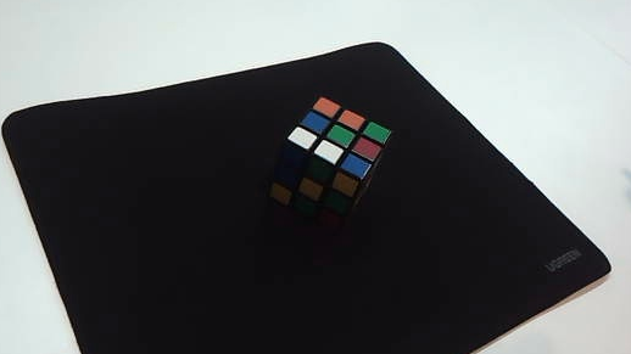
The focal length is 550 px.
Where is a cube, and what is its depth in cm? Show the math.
Location: (331, 152)
Opposite edges: (301, 213), (351, 111)
Span in the image = sqrt((351 - 301)**2 + (213 - 111)**2) = 114 px
True span ~ 7.8 cm
Distance from the camera = focal length * true span / span in the image = 550 * 7.8 / 114 = 37.6 cm
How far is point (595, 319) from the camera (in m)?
0.38
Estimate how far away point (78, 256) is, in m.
0.33
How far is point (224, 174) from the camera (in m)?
0.40
